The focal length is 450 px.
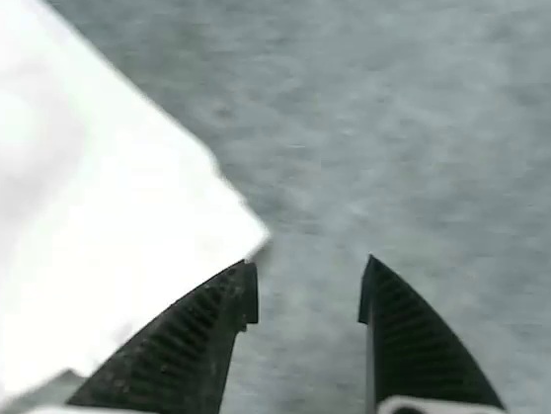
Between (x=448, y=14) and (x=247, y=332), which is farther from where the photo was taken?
(x=247, y=332)

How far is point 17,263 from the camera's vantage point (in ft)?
0.70

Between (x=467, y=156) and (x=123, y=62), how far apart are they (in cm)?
16.2

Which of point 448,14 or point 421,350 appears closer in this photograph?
point 421,350

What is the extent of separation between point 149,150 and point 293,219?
2.91 inches

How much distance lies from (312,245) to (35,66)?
0.14 metres

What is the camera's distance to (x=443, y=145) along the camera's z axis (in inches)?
8.32

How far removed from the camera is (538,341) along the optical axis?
0.798ft

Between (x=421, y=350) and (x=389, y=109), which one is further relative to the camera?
(x=389, y=109)

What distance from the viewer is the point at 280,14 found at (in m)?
0.19

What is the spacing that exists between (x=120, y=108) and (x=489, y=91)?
16.6 cm

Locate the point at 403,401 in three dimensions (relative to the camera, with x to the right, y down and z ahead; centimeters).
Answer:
(2.2, 3.4, 7.7)

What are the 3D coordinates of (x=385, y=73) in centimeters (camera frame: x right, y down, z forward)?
(4.9, -6.0, 20.1)

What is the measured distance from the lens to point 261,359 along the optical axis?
0.773 feet

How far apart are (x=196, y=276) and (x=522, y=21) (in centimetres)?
19.0

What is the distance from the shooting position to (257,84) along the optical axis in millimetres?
199

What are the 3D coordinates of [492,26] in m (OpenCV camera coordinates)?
(0.096, -0.080, 0.199)

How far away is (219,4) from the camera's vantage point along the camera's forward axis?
0.623 ft

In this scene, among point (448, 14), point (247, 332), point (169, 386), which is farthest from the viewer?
point (247, 332)

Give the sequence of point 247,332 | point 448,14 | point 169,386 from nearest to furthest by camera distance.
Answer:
1. point 169,386
2. point 448,14
3. point 247,332

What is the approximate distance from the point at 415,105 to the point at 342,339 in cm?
12.4

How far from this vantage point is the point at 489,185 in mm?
218

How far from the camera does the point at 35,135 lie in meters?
0.20
